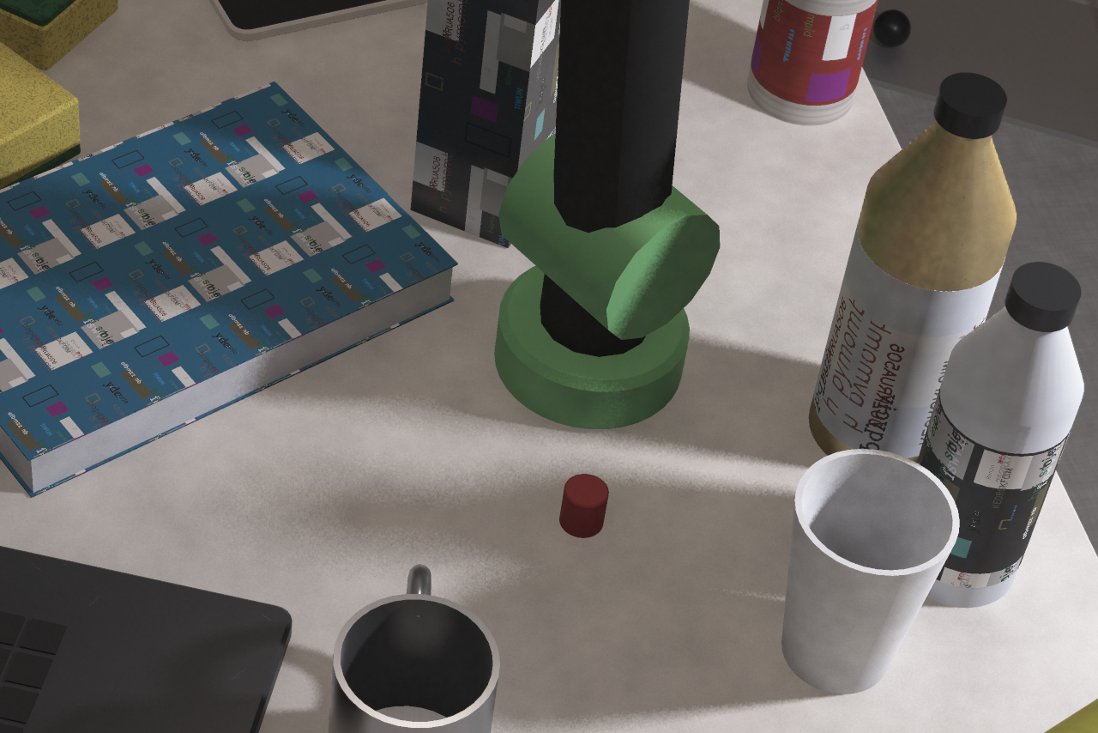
The distance from the camera to the book at (191, 280) is 1238 mm.
From the mug at (413, 666) to the bottle at (1004, 430) it is 277 mm.
From the lens, the mug at (413, 666) is about 1079 mm away.
The cup at (867, 529) appears at a camera distance of 1131 mm.
Seen from the camera, the point at (96, 717) lies at a depth of 1069 mm.
The range from the camera to the bottle at (1004, 430) is 1089 mm.
The photo places the point at (494, 28) at a depth of 1221 mm.
